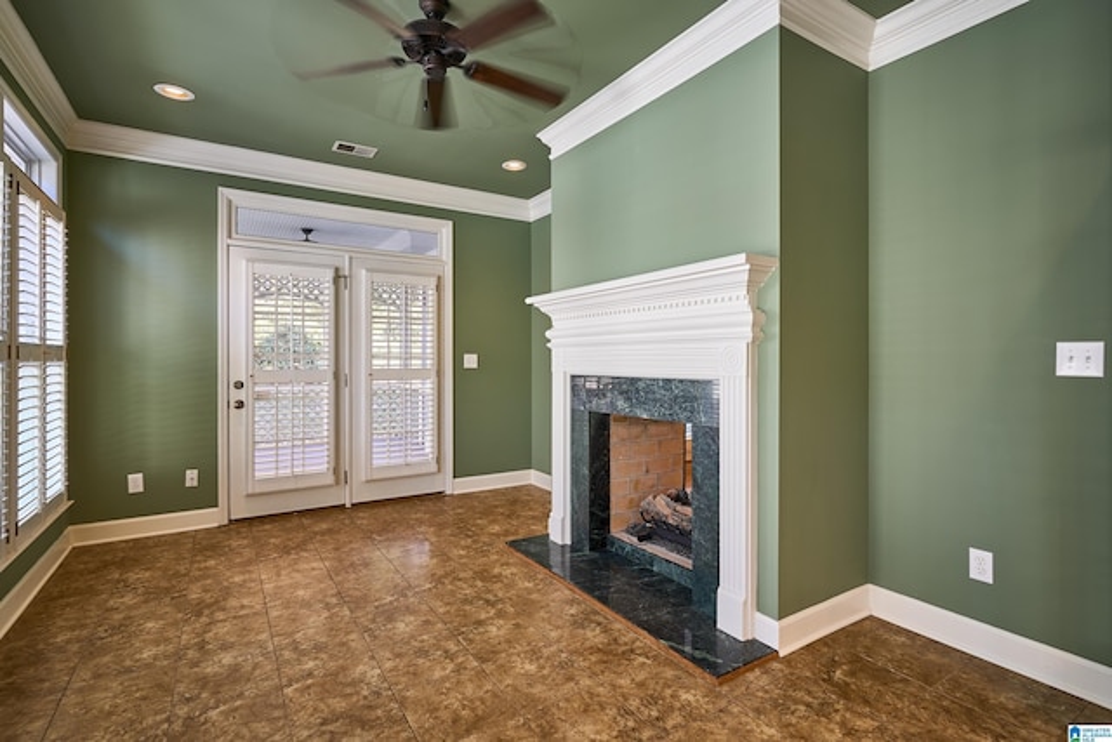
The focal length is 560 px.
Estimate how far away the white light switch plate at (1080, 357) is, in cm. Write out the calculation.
Endpoints: (1055, 359), (1105, 359)
True size ≈ 17.9 cm
Size in pixels = 1105 − 1055 = 50 px
Distance = focal length × true size / size in pixels = 560 × 17.9 / 50 = 200.5 cm
